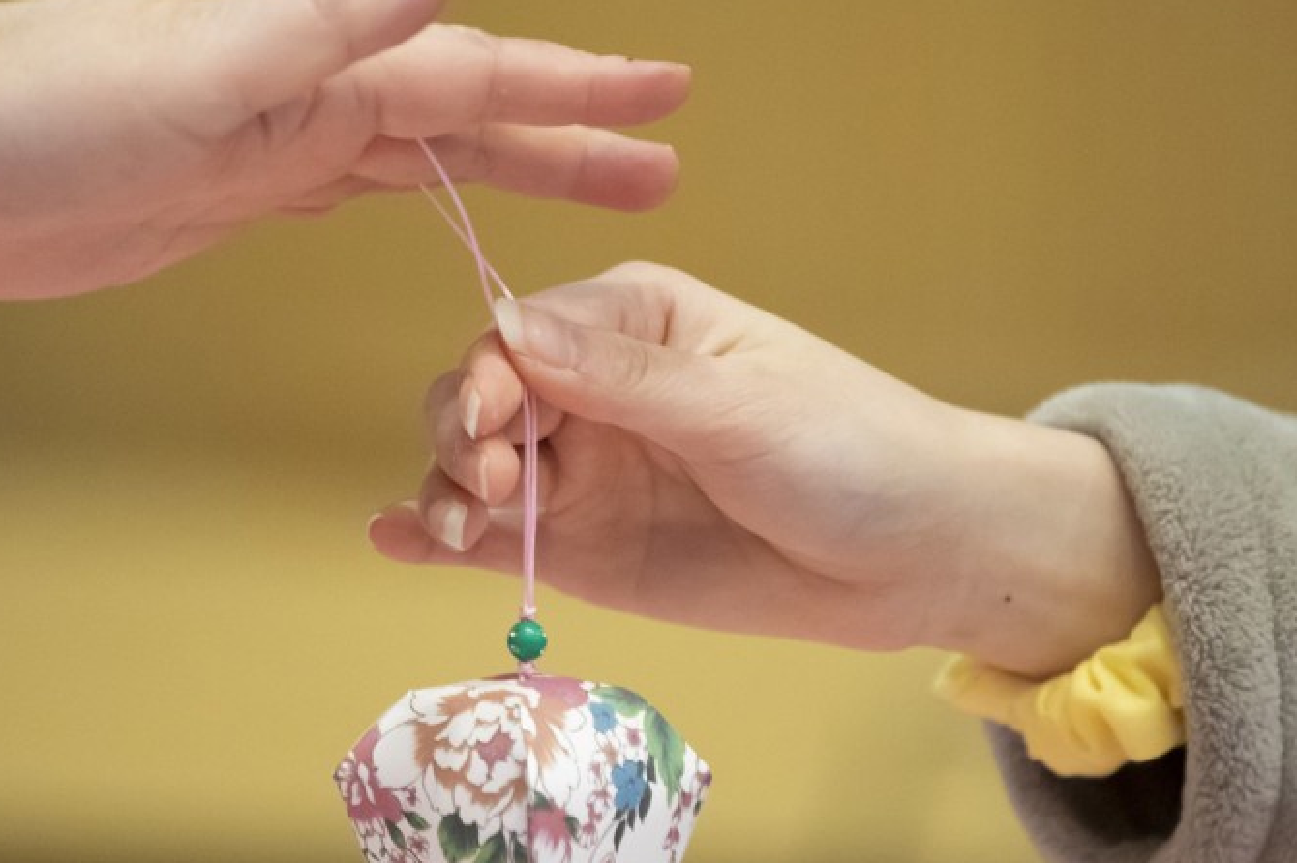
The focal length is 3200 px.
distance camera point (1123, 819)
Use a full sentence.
In camera coordinates, point (1123, 819) has a depth of 77.2 centimeters.
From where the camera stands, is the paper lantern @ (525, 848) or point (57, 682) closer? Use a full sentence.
Measured from the camera, the closer of the paper lantern @ (525, 848) and point (57, 682) is the paper lantern @ (525, 848).
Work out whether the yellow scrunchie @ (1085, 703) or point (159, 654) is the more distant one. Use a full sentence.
Of the yellow scrunchie @ (1085, 703) and point (159, 654), the one farther from the camera is point (159, 654).
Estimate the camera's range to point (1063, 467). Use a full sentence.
The z-distance from the camera to point (1063, 467) is 75.2 centimeters.
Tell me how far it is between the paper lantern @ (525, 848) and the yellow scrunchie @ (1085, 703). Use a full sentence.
The distance of the paper lantern @ (525, 848) from the yellow scrunchie @ (1085, 703) is about 18.6 centimeters.
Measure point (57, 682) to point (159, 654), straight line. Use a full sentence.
The Euclidean distance from point (57, 682) to point (159, 654) measures 3.7 centimeters.
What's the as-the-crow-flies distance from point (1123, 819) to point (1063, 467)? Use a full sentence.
Point (1063, 467) lies at a distance from point (1123, 819) of about 8.9 centimeters.
